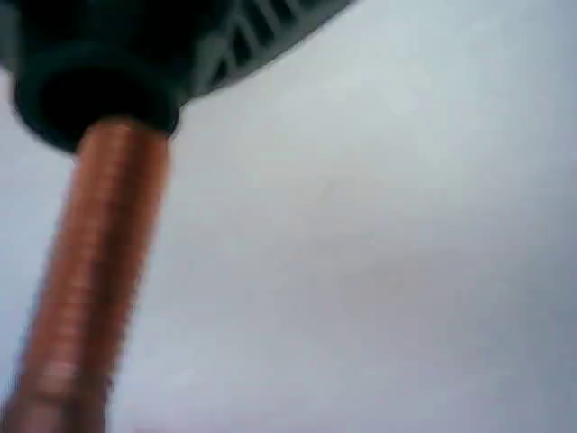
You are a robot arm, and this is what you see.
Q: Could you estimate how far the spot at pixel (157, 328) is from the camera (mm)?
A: 224
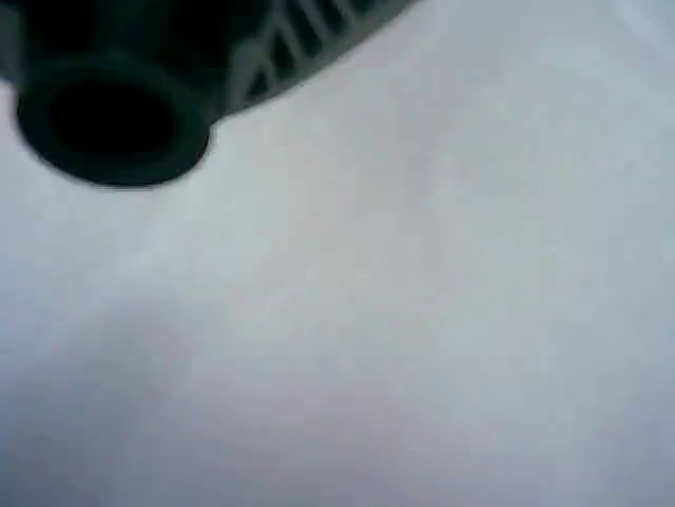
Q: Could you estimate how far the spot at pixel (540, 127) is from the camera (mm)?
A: 157
